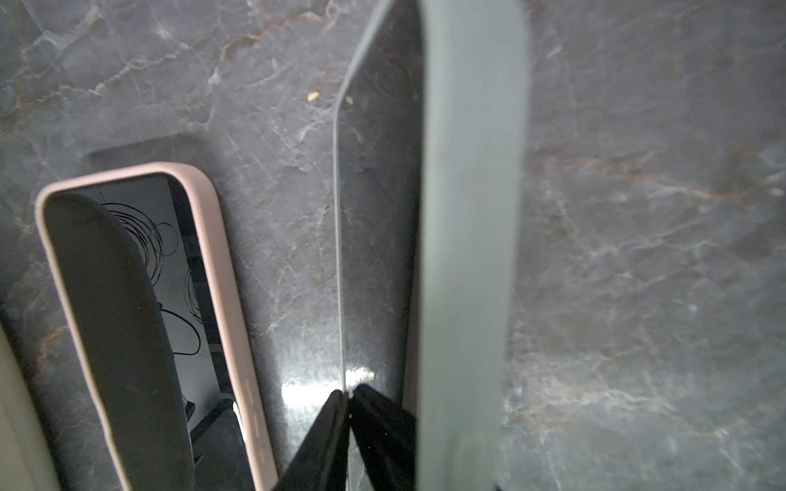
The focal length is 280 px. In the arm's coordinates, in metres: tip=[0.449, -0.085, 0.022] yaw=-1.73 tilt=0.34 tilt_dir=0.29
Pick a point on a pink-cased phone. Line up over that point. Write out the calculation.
Pink-cased phone: pixel (203, 198)
Going straight down, the gripper lands at: (386, 401)
Offset right in the image ≈ -0.067 m
Offset up in the image ≈ 0.064 m
Image right, in the arm's axes = (cos(yaw), sin(yaw)) = (cos(-1.73), sin(-1.73)) = (-0.159, -0.987)
Image up, in the arm's axes = (-sin(yaw), cos(yaw)) = (0.987, -0.159)
Move = offset right × image right + offset up × image up = -0.067 × (-0.159, -0.987) + 0.064 × (0.987, -0.159) = (0.074, 0.056) m
Goal = tip + move = (0.449, -0.085) + (0.074, 0.056) = (0.523, -0.029) m
Distance to move = √(0.074² + 0.056²) = 0.093 m
Lined up to begin with (within 0.02 m)? 0.093 ≥ 0.02, so no
